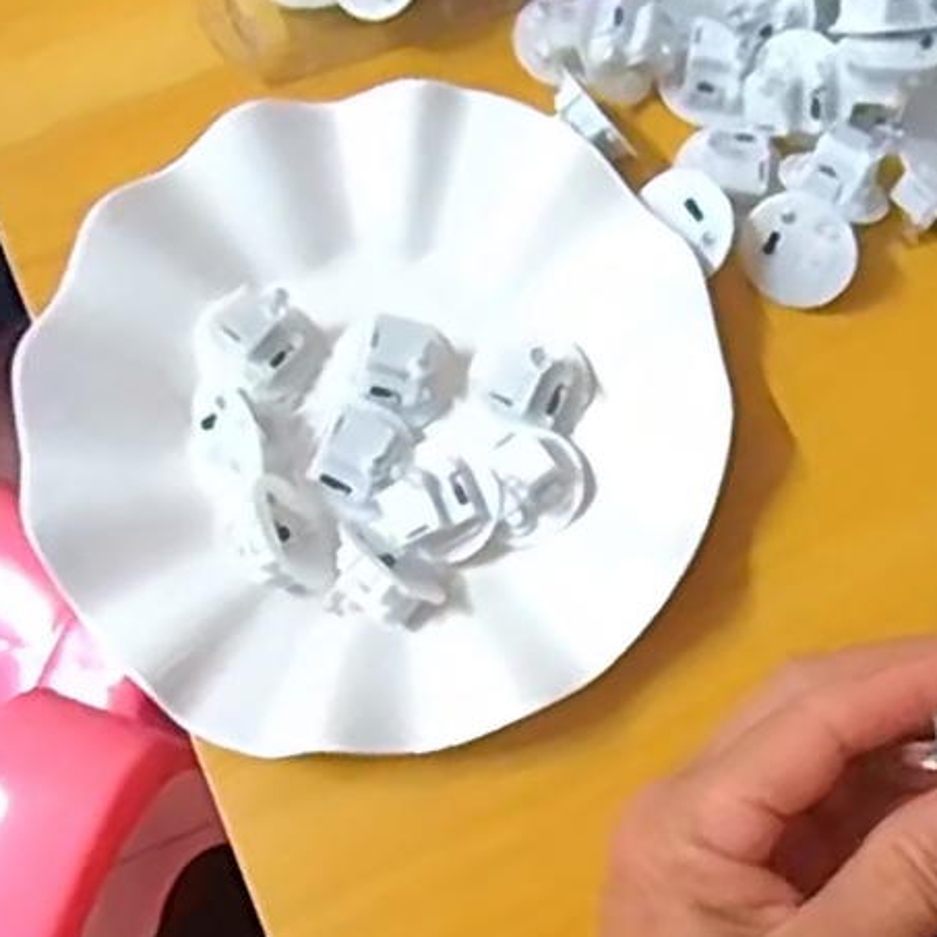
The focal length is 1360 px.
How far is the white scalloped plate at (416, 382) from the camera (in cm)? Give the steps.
Edges: (14, 418), (735, 418)
Physical span ≈ 19.5 cm
Apparent span = 735 - 14 = 721 px
Depth = focal length · physical span / apparent span = 1360 · 19.5 / 721 = 36.8 cm
